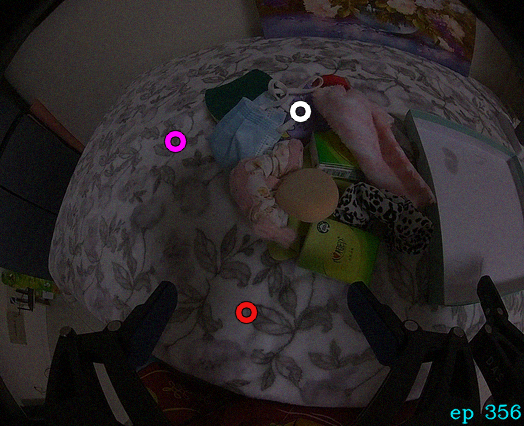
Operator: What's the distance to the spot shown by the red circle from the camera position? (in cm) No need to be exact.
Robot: 18
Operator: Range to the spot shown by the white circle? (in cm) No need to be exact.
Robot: 19
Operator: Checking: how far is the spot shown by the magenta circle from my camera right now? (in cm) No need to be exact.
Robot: 27
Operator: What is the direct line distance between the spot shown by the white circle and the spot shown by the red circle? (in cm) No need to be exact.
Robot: 22
